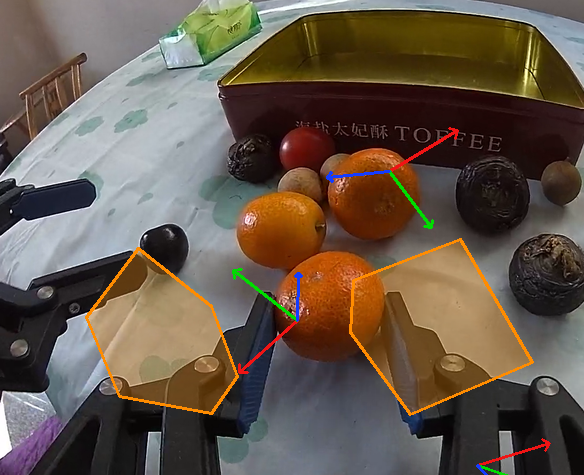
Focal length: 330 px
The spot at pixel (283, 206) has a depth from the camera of 0.14 meters.
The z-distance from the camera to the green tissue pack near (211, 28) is 0.37 meters.
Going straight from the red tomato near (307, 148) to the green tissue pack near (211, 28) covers 0.32 meters.
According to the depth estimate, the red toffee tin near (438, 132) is 0.16 meters from the camera.
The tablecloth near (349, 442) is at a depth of 0.10 meters.
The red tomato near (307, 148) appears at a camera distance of 0.17 meters.
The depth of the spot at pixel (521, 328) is 0.11 meters.
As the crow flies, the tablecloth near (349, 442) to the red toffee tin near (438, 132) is 0.15 meters.
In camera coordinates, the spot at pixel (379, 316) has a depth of 0.11 meters.
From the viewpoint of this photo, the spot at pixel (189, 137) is 0.26 meters away.
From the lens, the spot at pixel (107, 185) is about 0.25 meters away.
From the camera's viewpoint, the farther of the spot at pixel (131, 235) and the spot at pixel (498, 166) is the spot at pixel (131, 235).
